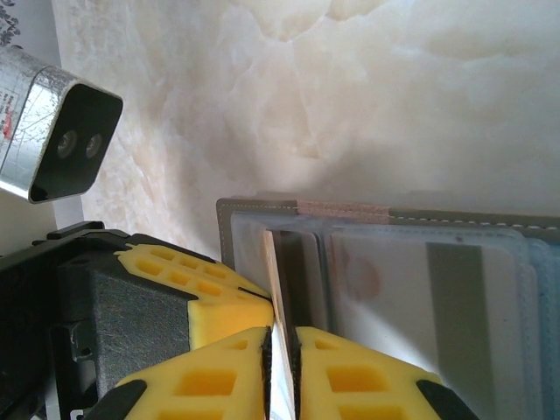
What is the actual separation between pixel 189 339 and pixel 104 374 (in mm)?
34

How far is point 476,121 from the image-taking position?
0.079 metres

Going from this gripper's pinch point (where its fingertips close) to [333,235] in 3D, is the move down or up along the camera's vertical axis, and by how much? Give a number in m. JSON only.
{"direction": "up", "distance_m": 0.028}

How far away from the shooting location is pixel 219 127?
0.555ft

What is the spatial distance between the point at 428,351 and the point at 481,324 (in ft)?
0.058

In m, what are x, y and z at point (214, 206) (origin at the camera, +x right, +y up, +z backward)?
(-0.035, 0.004, -0.187)

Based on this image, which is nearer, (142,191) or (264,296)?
(264,296)

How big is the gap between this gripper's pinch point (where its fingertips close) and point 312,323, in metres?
0.037

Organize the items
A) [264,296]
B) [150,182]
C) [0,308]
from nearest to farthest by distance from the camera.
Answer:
[0,308]
[264,296]
[150,182]

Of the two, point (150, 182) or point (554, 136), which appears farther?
point (150, 182)

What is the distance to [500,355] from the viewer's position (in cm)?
7.9

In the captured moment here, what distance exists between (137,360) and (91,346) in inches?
0.70

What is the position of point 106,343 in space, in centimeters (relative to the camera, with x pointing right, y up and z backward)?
(-6.0, -4.5, -11.8)

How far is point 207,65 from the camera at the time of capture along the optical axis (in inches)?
6.56

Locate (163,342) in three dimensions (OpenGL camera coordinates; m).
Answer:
(-0.040, -0.044, -0.117)

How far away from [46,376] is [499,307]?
0.145 meters

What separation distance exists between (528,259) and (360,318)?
0.173ft

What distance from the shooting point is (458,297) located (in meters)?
0.087

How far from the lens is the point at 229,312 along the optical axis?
0.122 m

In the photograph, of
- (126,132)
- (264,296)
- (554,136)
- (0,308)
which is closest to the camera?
(554,136)

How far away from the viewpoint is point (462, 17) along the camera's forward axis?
78 millimetres

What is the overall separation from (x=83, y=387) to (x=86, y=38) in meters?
0.337

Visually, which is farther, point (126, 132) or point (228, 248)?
point (126, 132)

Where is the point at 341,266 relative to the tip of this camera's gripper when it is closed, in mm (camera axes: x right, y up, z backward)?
(20, 17, -24)

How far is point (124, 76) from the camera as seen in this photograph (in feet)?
0.873

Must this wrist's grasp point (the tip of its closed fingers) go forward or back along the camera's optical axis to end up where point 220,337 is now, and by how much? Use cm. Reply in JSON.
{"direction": "forward", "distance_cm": 2.7}

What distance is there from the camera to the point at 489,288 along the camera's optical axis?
8.1 cm
